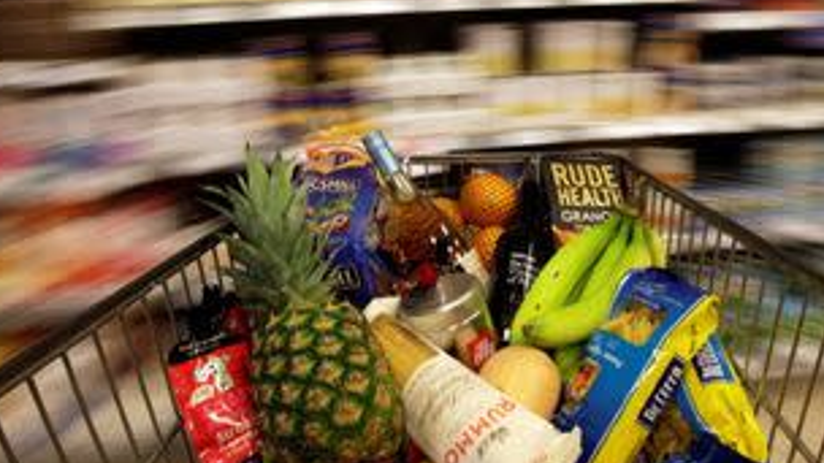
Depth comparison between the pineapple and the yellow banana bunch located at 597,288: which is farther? The yellow banana bunch
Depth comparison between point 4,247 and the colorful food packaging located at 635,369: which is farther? Point 4,247
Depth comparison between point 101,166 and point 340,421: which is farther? Point 101,166
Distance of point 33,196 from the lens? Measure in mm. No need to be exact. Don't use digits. Seven hundred ninety-eight millimetres
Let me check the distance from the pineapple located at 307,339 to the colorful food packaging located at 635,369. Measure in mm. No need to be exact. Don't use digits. Two hundred fifty-four millimetres
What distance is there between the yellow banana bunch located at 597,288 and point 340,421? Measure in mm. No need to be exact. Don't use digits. Two hundred ninety millimetres
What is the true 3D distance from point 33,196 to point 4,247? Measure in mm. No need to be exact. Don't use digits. Seventy-eight millimetres
